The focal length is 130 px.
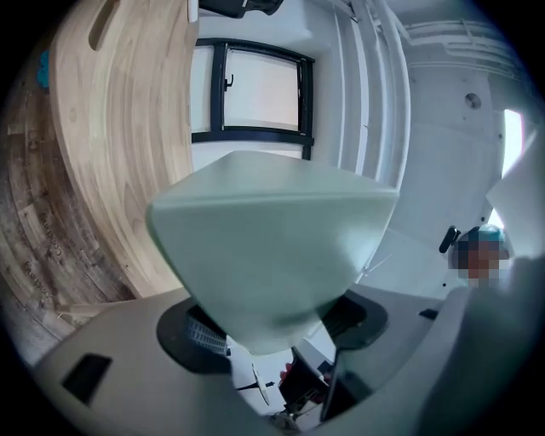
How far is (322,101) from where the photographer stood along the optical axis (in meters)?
0.946

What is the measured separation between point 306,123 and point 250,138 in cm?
60.4

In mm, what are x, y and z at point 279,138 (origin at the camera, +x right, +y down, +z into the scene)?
(51, -710, 1045)

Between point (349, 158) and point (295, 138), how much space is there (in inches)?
21.56

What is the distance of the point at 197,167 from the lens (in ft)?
3.202

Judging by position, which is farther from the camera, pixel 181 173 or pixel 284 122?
pixel 284 122

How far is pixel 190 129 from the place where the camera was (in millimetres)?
588

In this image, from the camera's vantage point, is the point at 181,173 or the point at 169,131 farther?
the point at 181,173

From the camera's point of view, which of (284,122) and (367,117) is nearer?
(367,117)

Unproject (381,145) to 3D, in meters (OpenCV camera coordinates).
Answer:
(0.846, -0.570, 0.756)

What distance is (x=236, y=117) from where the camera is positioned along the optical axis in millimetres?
918

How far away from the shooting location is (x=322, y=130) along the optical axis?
1.054 metres

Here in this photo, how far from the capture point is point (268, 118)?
3.308ft

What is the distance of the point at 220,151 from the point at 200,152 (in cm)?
16.8

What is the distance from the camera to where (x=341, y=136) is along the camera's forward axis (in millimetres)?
1019

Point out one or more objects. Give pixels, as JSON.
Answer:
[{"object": "worktop", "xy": [137, 129]}]

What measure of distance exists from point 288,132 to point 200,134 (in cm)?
76.2

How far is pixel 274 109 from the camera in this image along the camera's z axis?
0.983 metres
